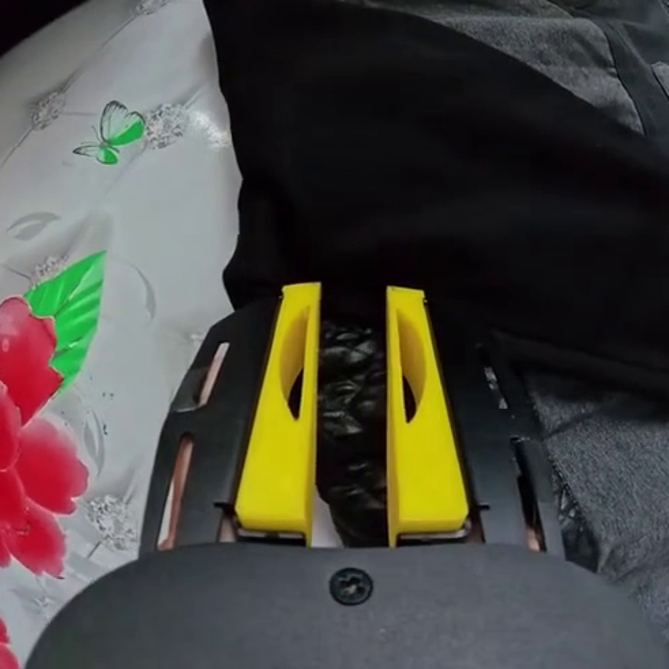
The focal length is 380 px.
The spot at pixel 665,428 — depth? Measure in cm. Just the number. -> 16.6
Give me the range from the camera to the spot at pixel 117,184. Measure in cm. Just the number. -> 21.7
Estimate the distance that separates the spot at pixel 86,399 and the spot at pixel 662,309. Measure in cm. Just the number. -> 34.2
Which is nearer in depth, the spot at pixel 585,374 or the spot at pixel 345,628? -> spot at pixel 345,628
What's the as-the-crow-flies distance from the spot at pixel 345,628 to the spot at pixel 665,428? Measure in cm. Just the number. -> 22.3
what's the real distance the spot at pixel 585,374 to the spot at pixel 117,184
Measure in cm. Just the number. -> 29.8
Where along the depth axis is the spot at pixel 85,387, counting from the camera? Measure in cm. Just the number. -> 20.9
